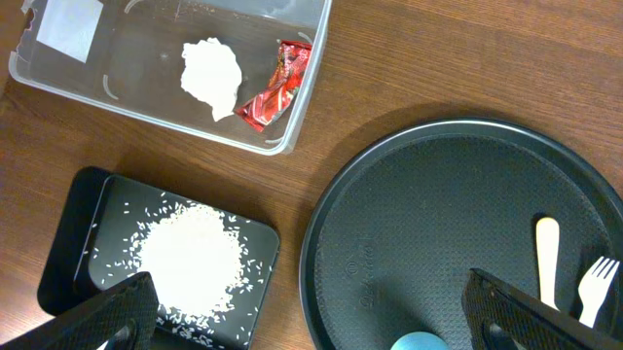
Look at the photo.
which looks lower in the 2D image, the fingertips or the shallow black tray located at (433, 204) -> In the 2D image, the fingertips appear lower than the shallow black tray located at (433, 204).
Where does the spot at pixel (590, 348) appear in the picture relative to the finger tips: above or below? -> In the picture, the spot at pixel (590, 348) is below the finger tips.
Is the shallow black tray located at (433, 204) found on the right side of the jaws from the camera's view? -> Yes
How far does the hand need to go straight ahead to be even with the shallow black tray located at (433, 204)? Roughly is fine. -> That'd be 25 cm.
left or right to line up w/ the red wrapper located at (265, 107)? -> Hmm, left.
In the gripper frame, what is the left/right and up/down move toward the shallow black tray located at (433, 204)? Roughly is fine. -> Shift 14 cm to the right and 12 cm down.
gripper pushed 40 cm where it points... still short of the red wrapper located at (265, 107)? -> No
